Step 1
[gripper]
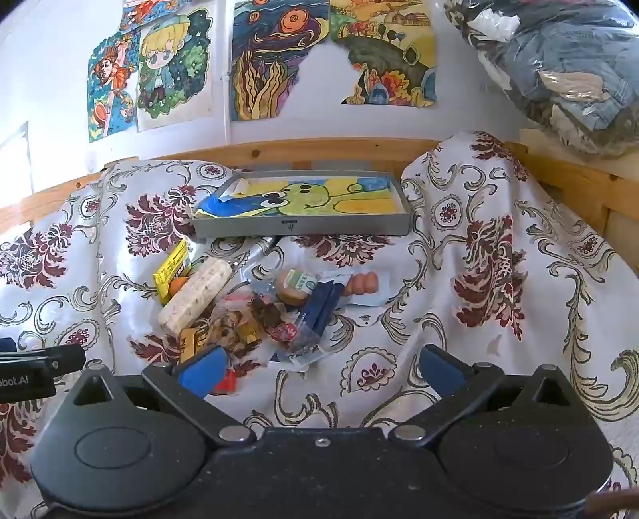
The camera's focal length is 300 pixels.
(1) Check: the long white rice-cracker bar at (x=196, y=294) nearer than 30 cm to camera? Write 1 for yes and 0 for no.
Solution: 0
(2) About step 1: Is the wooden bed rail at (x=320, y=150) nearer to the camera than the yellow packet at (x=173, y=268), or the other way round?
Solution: yellow packet
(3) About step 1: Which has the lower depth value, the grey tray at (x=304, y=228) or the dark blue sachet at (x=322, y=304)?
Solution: dark blue sachet
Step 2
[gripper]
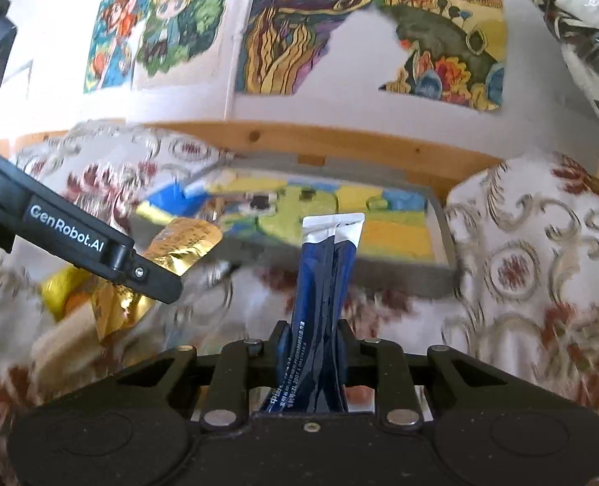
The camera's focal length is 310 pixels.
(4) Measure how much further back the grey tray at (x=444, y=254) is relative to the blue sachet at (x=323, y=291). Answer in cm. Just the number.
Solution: 14.9
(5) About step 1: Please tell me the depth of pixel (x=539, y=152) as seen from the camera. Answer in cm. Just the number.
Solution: 51.0
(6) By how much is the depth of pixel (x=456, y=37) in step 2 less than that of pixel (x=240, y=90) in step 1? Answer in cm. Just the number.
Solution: 20.8
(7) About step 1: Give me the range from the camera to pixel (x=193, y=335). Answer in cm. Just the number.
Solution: 30.9
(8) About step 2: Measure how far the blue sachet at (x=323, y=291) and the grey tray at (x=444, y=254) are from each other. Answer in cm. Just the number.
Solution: 20.2
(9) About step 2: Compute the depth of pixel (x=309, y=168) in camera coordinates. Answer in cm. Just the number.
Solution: 50.8
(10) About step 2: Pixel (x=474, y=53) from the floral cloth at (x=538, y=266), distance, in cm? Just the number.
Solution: 45.7
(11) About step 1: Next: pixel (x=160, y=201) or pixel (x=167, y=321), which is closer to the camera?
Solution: pixel (x=167, y=321)
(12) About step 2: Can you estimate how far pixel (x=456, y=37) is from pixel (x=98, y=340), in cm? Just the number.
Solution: 69.8
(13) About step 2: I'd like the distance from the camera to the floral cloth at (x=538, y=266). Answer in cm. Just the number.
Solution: 21.7
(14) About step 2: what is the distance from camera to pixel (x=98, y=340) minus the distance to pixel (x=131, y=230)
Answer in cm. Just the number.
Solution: -11.8
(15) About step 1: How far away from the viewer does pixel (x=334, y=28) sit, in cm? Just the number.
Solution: 55.7
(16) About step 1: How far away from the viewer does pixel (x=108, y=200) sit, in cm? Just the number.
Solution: 44.6
